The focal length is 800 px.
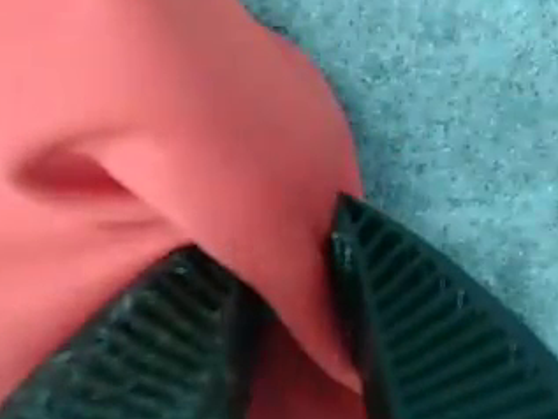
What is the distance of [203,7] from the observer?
12.3 centimetres

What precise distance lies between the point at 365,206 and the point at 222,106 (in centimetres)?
2.7

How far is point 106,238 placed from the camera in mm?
129

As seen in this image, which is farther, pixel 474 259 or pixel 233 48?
pixel 474 259

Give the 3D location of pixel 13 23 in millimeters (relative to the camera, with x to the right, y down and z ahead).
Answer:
(-40, -28, 123)

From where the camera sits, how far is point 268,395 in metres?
0.138

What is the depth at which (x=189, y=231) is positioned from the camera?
116 mm

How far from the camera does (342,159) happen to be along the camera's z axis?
0.137m

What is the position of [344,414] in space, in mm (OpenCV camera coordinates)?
(11, 34, 138)

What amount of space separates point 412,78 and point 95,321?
7.1 cm

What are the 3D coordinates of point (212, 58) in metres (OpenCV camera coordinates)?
(-0.010, -0.023, 0.122)

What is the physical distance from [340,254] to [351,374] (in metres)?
0.019

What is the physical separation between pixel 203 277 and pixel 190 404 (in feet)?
0.079

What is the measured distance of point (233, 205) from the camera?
119 millimetres

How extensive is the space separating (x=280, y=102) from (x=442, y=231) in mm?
42

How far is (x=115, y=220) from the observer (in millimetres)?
128

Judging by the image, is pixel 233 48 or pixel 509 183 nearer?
pixel 233 48

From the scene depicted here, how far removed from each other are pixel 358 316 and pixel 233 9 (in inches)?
2.04

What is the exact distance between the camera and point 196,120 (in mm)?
119

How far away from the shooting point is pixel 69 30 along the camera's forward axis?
119mm
